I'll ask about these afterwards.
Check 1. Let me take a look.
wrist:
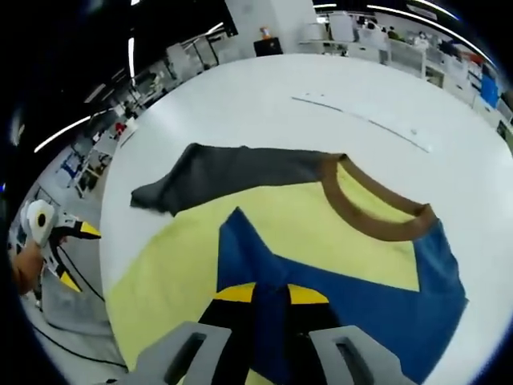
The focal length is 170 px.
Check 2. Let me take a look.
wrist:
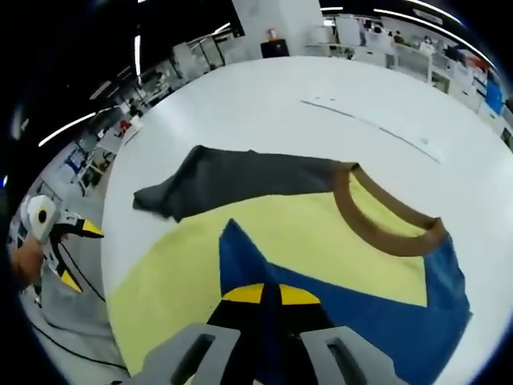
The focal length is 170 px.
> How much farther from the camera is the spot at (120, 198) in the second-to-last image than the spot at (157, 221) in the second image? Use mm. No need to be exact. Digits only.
94
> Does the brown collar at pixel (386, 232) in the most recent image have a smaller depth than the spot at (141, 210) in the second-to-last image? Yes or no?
Yes.
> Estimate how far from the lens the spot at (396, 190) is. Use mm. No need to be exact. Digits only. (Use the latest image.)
141
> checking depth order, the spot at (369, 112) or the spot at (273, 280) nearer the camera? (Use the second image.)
spot at (273, 280)
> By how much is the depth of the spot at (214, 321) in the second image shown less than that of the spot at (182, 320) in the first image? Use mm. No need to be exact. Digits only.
68
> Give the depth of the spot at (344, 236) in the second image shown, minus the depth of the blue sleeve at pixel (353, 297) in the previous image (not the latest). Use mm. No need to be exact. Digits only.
29
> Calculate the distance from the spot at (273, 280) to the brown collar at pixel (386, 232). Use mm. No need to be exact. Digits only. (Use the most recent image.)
107
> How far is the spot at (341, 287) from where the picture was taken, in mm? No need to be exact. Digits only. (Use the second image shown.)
114
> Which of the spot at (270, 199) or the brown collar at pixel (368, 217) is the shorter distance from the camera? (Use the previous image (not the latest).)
brown collar at pixel (368, 217)
